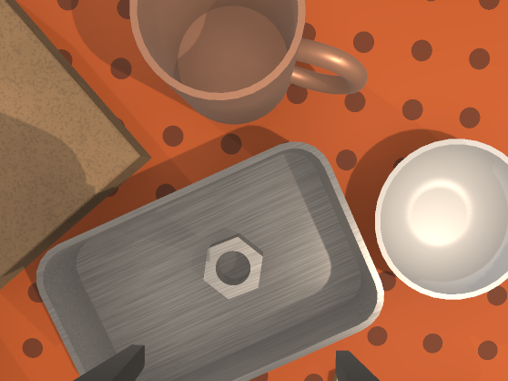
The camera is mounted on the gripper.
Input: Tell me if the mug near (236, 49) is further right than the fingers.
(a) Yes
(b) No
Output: b
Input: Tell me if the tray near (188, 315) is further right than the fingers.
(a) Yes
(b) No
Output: b
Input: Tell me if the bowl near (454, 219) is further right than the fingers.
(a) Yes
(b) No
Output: a
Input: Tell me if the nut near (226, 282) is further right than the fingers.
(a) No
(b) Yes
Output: a
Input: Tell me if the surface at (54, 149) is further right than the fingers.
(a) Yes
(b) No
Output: b
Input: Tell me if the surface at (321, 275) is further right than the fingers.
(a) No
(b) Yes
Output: b
